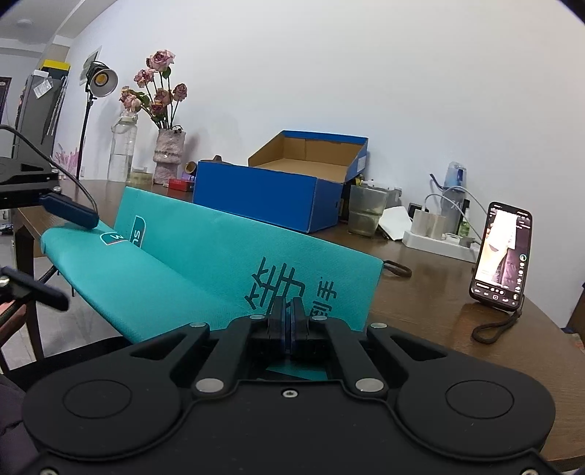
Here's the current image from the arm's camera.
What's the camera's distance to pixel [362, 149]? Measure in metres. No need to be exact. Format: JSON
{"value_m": 0.74}
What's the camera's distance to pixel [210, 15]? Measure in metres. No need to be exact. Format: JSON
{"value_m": 1.02}
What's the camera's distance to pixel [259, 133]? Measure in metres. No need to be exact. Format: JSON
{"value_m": 0.99}
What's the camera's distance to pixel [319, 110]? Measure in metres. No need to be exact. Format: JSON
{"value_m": 0.87}
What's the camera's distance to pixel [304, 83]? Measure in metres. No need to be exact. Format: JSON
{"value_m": 0.88}
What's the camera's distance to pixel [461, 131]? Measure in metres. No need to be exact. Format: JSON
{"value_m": 0.67}
